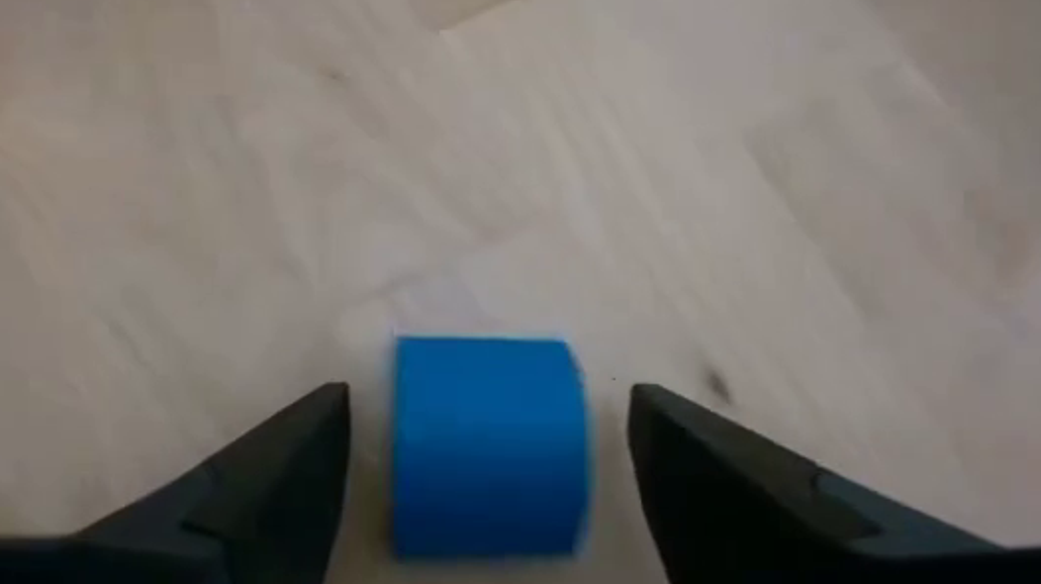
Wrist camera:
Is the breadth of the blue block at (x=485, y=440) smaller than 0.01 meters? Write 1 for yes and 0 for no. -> 0
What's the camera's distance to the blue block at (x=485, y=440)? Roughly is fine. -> About 9 centimeters.
